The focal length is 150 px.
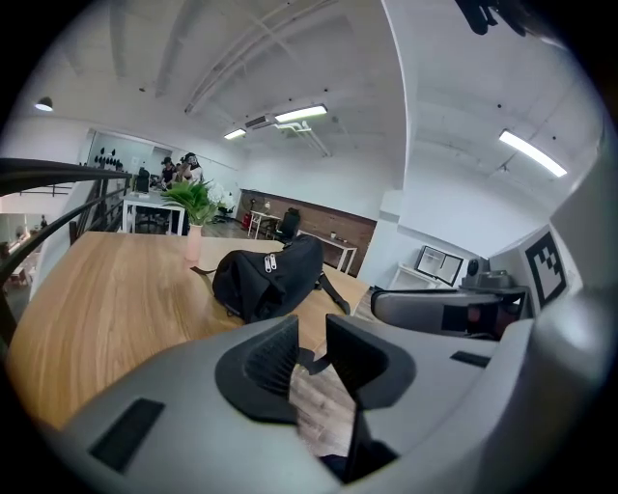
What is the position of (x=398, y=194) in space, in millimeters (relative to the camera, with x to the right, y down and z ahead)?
(1701, -982, 2464)

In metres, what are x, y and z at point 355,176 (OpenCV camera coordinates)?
(1.046, -1.571, 3.032)

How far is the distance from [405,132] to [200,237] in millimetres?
1803

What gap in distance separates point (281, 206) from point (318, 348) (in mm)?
4151

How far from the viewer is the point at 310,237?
571 millimetres

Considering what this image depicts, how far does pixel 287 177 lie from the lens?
3.957 m

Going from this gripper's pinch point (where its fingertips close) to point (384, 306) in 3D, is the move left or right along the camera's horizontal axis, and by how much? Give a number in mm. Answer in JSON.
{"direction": "right", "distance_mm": 56}

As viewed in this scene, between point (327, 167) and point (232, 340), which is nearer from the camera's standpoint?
point (232, 340)

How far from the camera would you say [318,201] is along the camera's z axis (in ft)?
11.520

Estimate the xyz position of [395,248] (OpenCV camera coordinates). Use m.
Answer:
(1.698, 0.059, 2.644)

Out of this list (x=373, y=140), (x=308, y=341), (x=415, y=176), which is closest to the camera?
(x=308, y=341)

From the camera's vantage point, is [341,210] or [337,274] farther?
[341,210]

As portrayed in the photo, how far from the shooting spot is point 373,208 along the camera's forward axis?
9.460 ft

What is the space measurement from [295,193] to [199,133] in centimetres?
399.6

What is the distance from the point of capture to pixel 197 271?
390 millimetres

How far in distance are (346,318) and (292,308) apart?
30.4 cm

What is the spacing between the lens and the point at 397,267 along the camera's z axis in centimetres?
263.3

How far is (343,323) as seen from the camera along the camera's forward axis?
3.56 inches

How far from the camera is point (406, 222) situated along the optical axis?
2.500 meters

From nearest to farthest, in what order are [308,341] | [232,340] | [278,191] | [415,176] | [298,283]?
[232,340], [308,341], [298,283], [415,176], [278,191]

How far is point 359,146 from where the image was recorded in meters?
2.937

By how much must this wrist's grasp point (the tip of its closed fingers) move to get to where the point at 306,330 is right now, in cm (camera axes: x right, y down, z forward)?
(-1.5, 15.0, 20.9)

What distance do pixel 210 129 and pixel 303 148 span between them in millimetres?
3415

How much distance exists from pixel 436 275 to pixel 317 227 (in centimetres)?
272.6

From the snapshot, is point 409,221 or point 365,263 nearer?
point 409,221

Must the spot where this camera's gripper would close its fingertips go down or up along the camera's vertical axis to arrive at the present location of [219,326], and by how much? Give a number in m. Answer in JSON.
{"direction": "down", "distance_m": 0.109}

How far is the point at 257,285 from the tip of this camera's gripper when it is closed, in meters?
0.144
